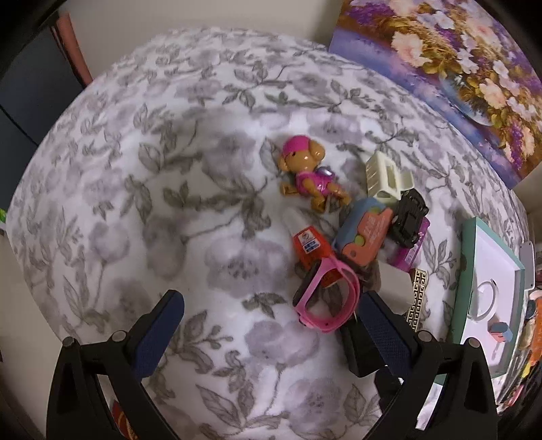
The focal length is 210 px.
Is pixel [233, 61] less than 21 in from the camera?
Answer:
yes
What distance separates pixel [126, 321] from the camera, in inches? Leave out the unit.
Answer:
6
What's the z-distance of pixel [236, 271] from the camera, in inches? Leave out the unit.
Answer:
7
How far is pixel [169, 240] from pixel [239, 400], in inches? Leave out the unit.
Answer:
7
